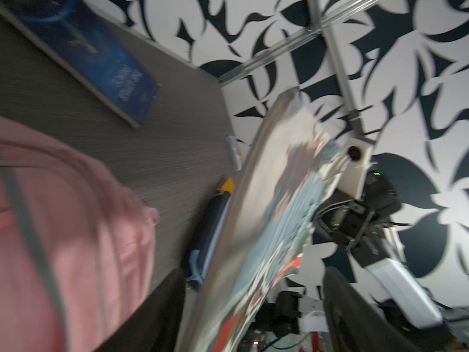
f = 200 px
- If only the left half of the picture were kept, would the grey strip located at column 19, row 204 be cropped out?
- No
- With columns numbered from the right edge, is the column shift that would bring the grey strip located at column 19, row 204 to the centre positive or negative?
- Negative
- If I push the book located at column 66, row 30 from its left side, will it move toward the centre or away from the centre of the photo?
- Toward the centre
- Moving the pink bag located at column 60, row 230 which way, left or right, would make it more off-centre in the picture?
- Left
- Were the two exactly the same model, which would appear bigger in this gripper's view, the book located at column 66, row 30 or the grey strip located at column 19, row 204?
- The grey strip
